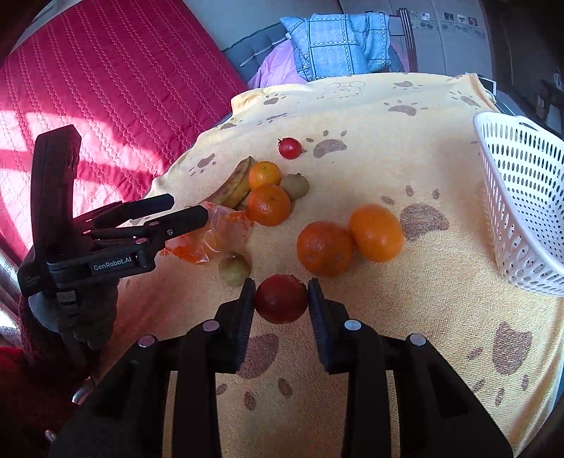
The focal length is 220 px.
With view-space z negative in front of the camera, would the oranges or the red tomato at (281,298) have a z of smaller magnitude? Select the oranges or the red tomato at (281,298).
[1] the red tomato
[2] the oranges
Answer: [1] the red tomato
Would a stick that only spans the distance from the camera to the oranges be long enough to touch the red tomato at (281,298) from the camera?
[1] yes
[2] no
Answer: [1] yes
